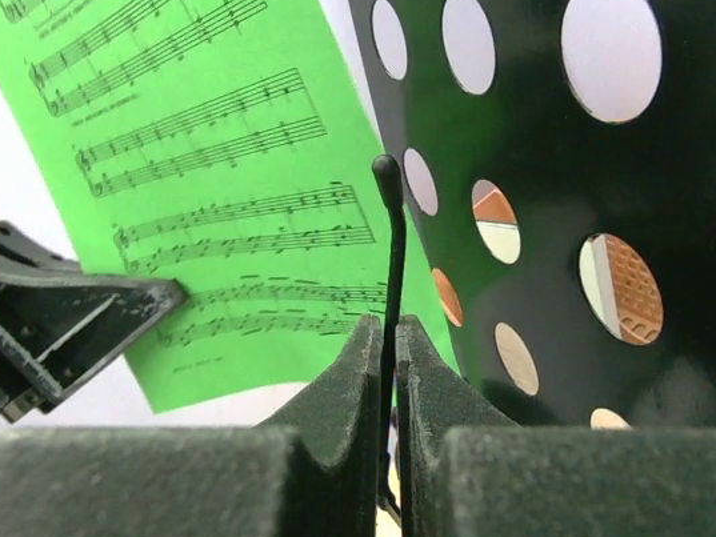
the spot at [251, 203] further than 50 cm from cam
no
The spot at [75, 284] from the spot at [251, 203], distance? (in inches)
roughly 4.1 in
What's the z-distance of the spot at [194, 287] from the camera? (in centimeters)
roughly 30.4 cm
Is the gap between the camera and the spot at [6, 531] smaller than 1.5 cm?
no
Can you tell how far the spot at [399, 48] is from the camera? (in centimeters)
roughly 15.8 cm
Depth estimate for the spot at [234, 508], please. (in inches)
roughly 1.4 in
